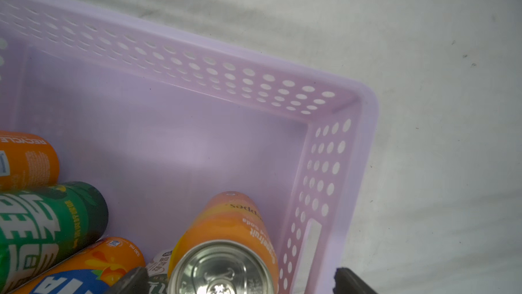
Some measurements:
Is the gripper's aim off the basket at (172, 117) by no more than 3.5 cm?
no

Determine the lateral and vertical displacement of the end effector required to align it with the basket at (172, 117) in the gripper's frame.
7.3 cm to the left; 4.1 cm up

